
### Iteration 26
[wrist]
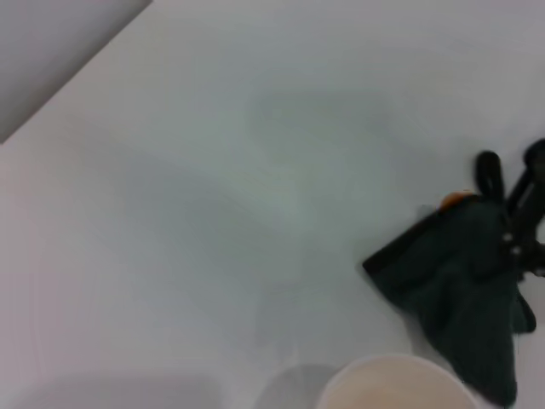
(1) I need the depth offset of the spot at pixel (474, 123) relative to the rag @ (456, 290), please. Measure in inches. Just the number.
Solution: 3.5
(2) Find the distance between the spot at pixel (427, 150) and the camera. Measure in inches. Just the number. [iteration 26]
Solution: 14.8

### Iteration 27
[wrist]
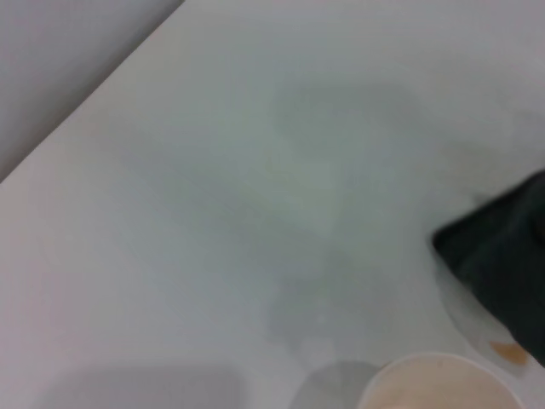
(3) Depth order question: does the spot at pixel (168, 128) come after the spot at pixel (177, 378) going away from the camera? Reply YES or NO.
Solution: YES
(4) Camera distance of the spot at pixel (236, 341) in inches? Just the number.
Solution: 11.8
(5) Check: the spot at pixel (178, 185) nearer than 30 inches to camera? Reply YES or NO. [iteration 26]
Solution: YES
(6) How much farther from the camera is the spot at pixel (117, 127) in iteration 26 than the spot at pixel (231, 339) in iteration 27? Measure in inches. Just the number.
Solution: 2.8
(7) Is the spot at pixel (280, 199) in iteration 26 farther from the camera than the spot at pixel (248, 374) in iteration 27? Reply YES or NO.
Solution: YES
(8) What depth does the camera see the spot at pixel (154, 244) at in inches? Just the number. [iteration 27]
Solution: 13.0
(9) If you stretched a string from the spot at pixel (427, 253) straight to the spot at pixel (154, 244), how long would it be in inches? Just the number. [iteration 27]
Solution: 6.8
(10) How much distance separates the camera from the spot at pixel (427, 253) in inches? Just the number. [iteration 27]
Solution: 12.9
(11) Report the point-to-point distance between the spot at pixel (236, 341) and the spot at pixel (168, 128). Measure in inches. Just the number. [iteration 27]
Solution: 6.4
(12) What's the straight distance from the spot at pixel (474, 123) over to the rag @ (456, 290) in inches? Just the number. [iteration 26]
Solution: 5.9
